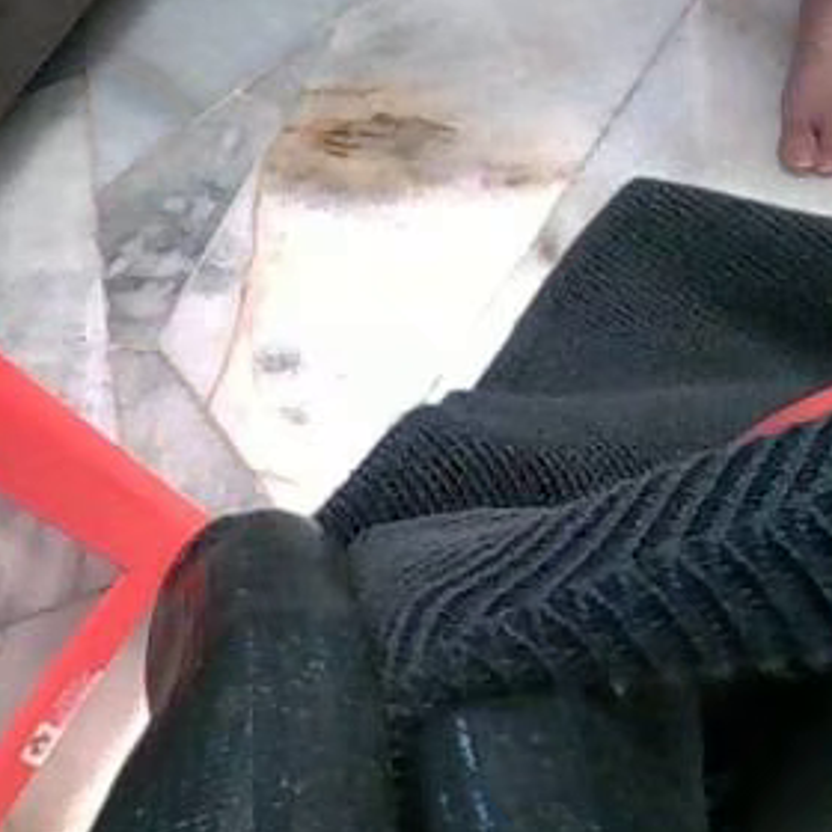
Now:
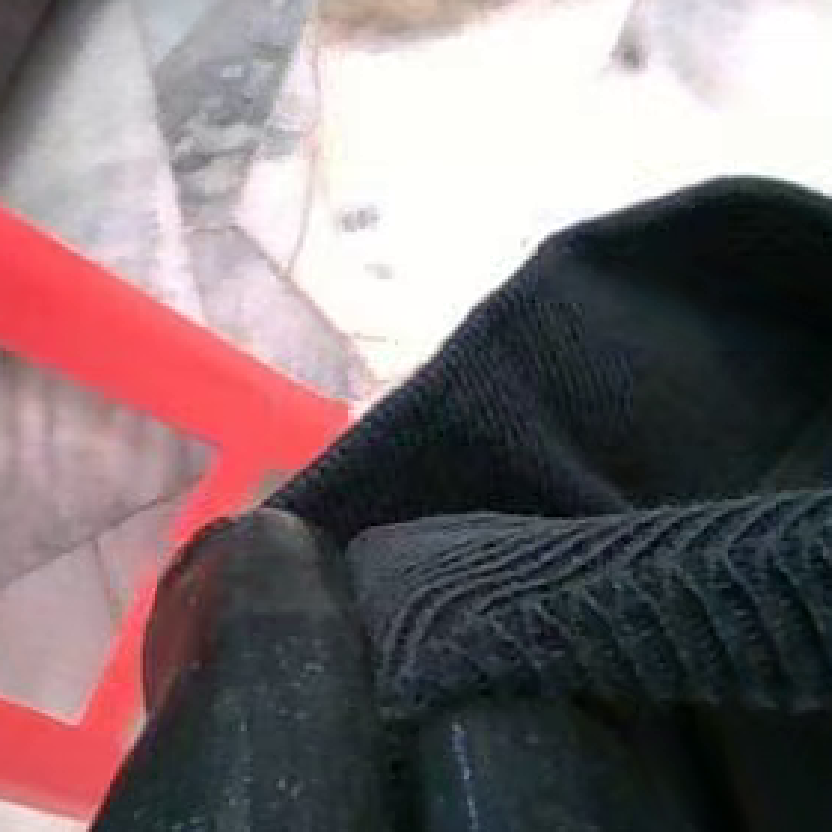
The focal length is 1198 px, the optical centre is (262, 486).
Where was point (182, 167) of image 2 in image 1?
[114, 287]
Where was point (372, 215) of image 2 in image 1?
[294, 360]
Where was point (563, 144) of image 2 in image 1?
[479, 321]
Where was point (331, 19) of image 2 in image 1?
[275, 170]
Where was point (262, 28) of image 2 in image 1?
[209, 167]
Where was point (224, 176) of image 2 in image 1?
[153, 302]
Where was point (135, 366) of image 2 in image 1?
[53, 482]
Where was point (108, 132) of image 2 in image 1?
[46, 241]
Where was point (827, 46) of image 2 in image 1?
hidden
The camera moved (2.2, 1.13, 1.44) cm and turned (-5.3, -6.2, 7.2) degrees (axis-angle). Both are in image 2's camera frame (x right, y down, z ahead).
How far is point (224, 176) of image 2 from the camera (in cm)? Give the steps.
Same point in image 1: (153, 302)
Lens distortion: small
Without the rotation = (153, 302) rotated by (5.3, 6.2, -7.2) degrees = (252, 195)
Shift in x = 252 - 224 = 28 px
Pixels from centre = 252 - 262 = -10 px
Depth = (focal length * move right - pixels from centre * move ahead) / shift = (1198 * 2.2 - (-10) * 1.44) / 28 = (2635.6 - (-14.4)) / 28 = 2650 / 28 = 94.6 cm
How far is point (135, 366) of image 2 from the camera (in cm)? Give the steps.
Same point in image 1: (53, 482)
Lens distortion: small
Without the rotation = (53, 482) rotated by (5.3, 6.2, -7.2) degrees = (178, 390)
Shift in x = 178 - 135 = 43 px
Pixels from centre = 178 - 262 = -84 px
Depth = (focal length * move right - pixels from centre * move ahead) / shift = (1198 * 2.2 - (-84) * 1.44) / 43 = (2635.6 - (-120.96)) / 43 = 2756.56 / 43 = 64.1 cm
